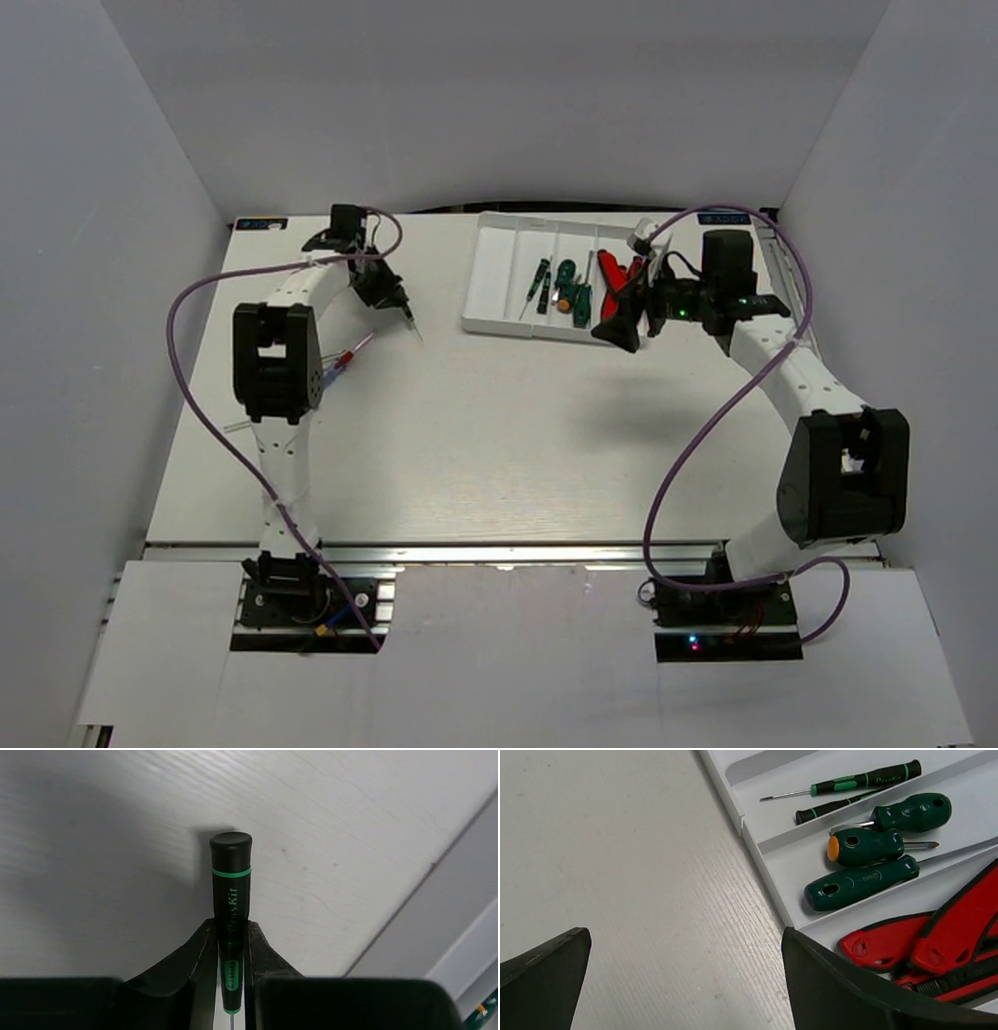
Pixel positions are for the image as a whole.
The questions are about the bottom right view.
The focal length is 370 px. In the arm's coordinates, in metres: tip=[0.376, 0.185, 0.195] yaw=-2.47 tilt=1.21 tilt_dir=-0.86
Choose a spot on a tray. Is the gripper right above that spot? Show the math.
Tray: at (723, 751)
Spot straight below the gripper: (711, 981)
Error right in the picture ≈ 0.013 m
Error up in the picture ≈ 0.233 m
Picture right, in the arm's axes = (cos(yaw), sin(yaw)) = (cos(-2.47), sin(-2.47)) = (-0.783, -0.622)
Picture up, in the arm's axes = (-sin(yaw), cos(yaw)) = (0.622, -0.783)
Move = error right × picture right + error up × picture up = 0.013 × (-0.783, -0.622) + 0.233 × (0.622, -0.783) = (0.135, -0.191) m
New position = tip + move = (0.376, 0.185) + (0.135, -0.191) = (0.511, -0.006) m
Length of the move = √(0.135² + (-0.191)²) = 0.234 m
Lined up (within 0.02 m)? 0.234 ≥ 0.02, so no
